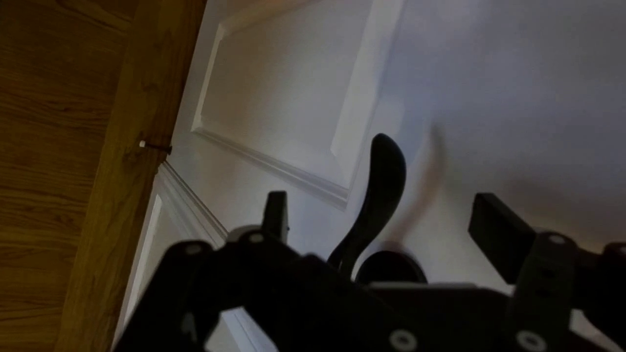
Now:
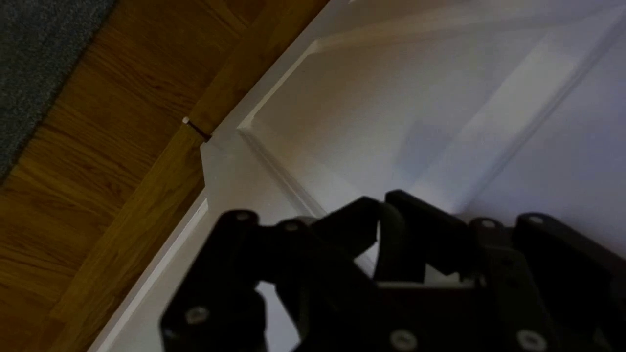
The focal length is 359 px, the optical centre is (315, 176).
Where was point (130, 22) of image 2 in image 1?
[8, 54]
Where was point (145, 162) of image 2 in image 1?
[84, 184]
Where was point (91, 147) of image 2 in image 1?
[24, 189]
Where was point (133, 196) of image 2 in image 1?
[87, 220]
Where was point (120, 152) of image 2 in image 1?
[55, 184]
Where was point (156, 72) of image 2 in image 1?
[57, 95]
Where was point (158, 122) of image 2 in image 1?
[81, 143]
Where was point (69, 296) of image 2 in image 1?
[65, 332]
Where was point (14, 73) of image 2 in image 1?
out of view
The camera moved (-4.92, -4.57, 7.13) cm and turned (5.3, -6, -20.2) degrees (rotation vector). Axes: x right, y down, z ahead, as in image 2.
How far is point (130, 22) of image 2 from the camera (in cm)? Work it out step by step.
Match in image 1: (8, 54)
Lens distortion: small
Without the rotation = (8, 54) rotated by (-5.3, 6, 20.2) degrees = (124, 15)
Parallax in y = 15 − 22 = -7 px, too small to triangulate
Depth ≈ 84.1 cm
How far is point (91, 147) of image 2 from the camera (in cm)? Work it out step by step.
Match in image 1: (24, 189)
Lens distortion: small
Without the rotation = (24, 189) rotated by (-5.3, 6, 20.2) degrees = (89, 132)
Parallax in y = 132 − 147 = -15 px
Pixels from centre = 132 − 176 = -44 px
Depth = (focal length × move down − pixels from centre × move ahead) ÷ parallax = (359 × (-4.57) − (-44) × 7.13) ÷ (-15) = (-1640.63 − (-313.72)) ÷ (-15) = -1326.91 ÷ (-15) = 88.5 cm
